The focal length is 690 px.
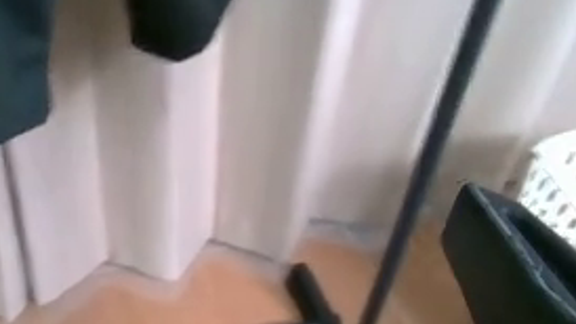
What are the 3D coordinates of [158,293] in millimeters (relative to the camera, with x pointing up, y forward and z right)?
(-228, 1159, -222)

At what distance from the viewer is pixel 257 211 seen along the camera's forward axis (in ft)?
3.800

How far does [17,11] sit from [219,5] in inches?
9.68

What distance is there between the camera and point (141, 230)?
1082mm

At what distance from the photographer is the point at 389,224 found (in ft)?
4.248

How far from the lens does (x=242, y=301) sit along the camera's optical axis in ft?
3.852

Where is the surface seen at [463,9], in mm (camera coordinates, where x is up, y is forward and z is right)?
(204, 1040, 232)

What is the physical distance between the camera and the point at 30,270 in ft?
3.295

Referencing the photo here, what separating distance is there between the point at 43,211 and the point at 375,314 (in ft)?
1.629

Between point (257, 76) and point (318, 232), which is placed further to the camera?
point (318, 232)

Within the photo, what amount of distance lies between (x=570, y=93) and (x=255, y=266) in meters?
0.600

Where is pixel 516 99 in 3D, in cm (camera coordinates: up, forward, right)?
(9.4, 122.7, 35.9)

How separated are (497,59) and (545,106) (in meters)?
0.165

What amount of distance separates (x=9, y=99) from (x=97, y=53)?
17.97 inches

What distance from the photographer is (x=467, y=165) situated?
1.311 meters

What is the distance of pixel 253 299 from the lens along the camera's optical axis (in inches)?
46.53

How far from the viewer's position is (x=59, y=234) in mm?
1016

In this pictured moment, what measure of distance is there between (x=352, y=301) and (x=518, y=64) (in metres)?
0.457

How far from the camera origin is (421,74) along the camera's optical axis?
3.630 ft

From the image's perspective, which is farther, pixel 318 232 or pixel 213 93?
pixel 318 232
